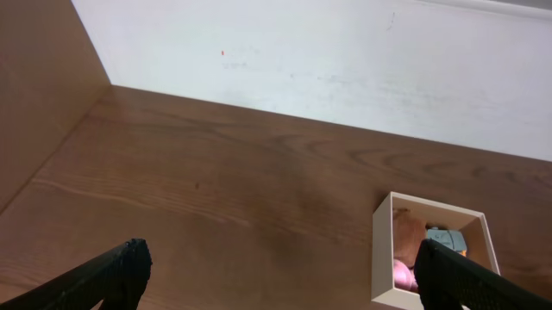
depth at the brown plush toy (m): 0.526
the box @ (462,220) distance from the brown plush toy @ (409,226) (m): 0.130
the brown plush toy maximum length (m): 0.106
